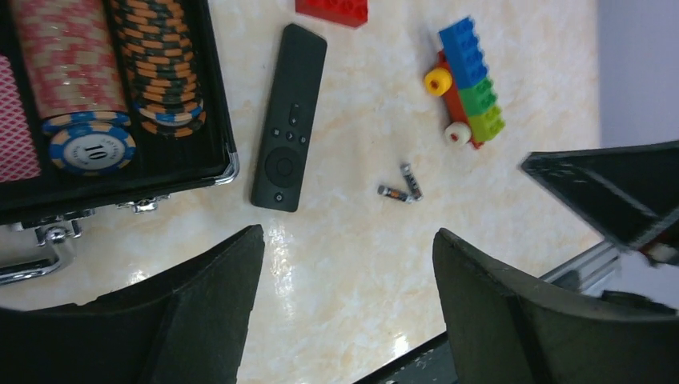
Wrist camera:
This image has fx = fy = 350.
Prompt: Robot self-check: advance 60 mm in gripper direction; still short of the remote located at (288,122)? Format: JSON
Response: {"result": true}

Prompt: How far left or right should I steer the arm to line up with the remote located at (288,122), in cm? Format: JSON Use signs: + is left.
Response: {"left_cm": 4.5}

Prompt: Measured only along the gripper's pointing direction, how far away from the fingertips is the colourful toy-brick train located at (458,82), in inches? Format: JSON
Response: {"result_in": 9.6}

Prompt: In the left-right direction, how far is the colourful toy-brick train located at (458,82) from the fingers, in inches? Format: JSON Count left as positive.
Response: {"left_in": -4.7}

